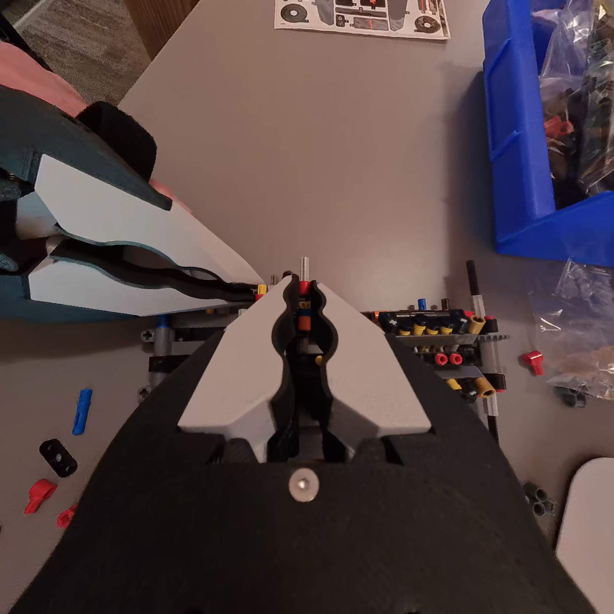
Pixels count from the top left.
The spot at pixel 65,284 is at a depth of 0.113 m.
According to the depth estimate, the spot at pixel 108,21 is 1.199 m from the camera.
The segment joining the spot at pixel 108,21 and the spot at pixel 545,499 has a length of 2.074 m.
